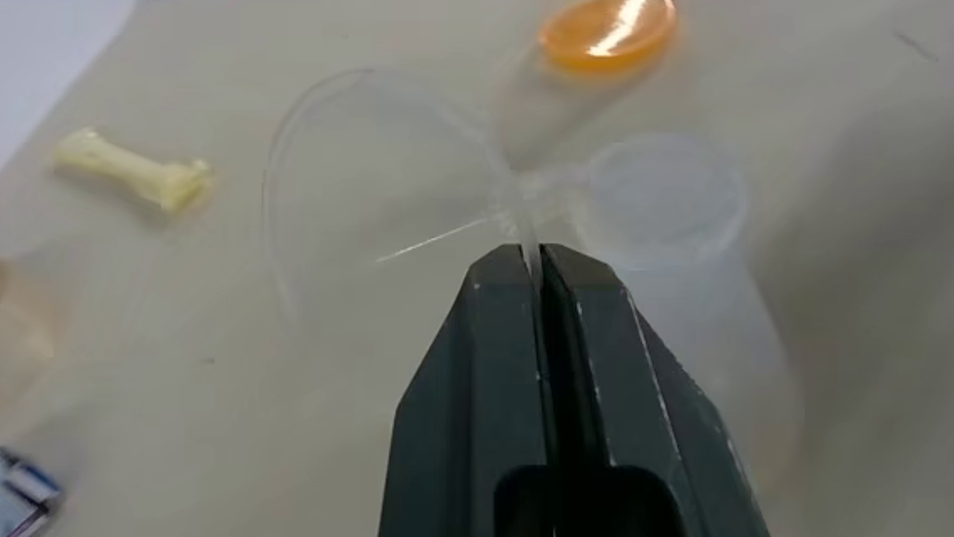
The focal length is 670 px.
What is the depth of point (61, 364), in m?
0.412
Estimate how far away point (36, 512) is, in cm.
31.6
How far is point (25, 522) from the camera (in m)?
0.314
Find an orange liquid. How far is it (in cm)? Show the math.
Pixel: (609, 26)
Edge pixels: (544, 53), (674, 10)
Span in the image = sqrt((674 - 544)^2 + (53 - 10)^2) = 137 px
Physical span ≈ 9.4 cm
Distance = focal length * physical span / span in the image = 670 * 9.4 / 137 = 46.0 cm
